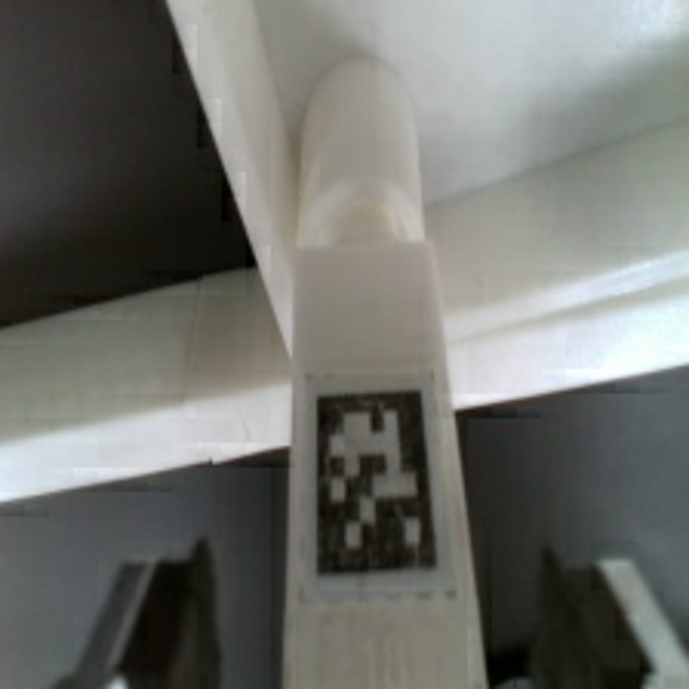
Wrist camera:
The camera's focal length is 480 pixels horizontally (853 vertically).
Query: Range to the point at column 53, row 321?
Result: 18.0 cm
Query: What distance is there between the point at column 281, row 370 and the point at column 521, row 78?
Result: 8.5 cm
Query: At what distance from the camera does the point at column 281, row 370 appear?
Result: 15.3 cm
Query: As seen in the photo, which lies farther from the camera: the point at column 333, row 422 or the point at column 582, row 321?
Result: the point at column 582, row 321
